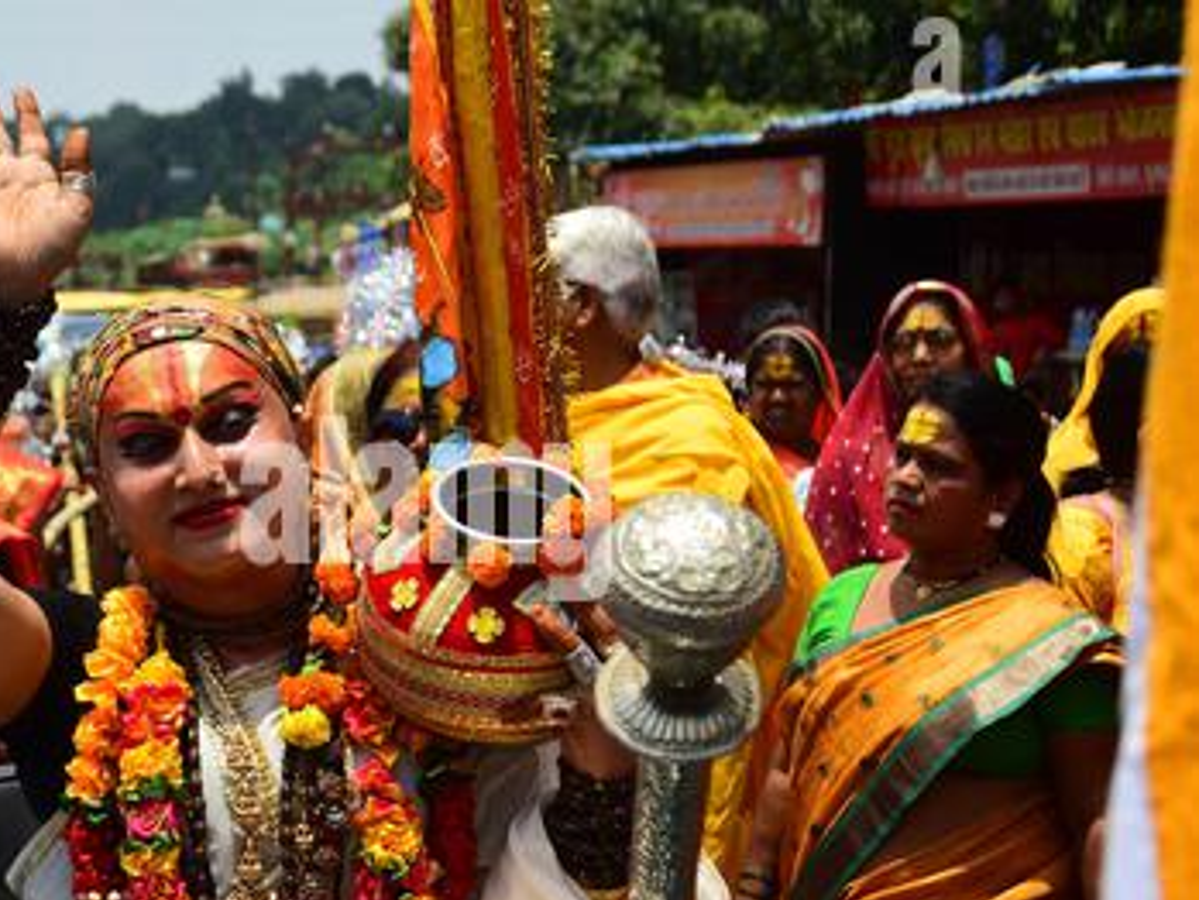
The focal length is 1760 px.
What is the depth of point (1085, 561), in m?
3.560
